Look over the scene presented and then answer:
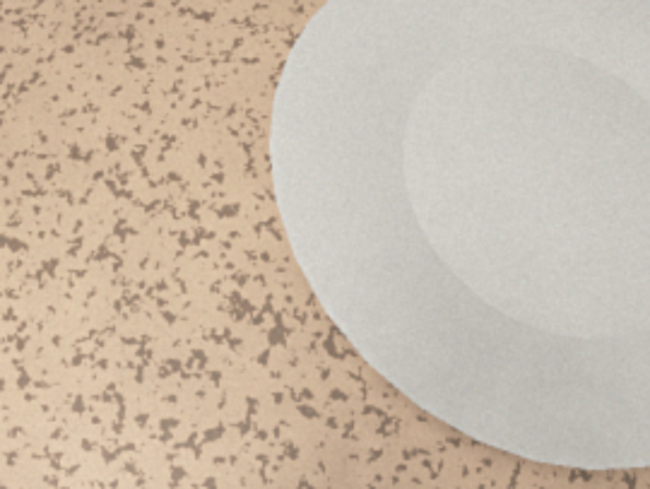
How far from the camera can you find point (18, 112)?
0.26 metres

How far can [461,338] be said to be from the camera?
0.764 feet

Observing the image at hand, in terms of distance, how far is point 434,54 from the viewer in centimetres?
28.8

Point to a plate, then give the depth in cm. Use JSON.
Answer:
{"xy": [540, 205], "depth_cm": 26.7}

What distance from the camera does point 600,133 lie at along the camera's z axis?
287 mm

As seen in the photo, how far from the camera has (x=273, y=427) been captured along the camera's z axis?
224 mm

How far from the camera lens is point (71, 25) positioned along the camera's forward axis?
0.917ft

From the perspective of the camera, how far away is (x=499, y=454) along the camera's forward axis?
0.23m

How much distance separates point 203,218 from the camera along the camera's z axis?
0.824 ft
